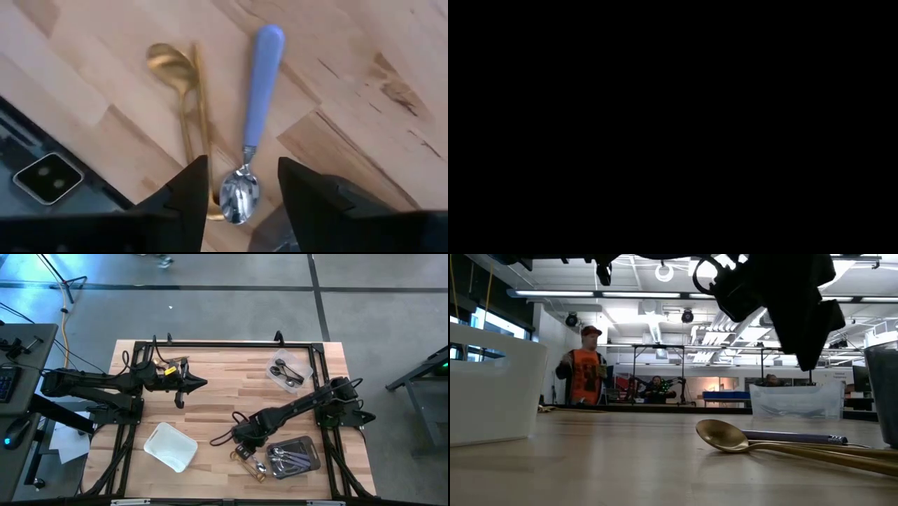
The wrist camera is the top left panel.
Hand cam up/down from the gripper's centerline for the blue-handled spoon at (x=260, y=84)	Up.
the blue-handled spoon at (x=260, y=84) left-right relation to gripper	Right.
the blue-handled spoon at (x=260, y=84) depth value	16.0 centimetres.
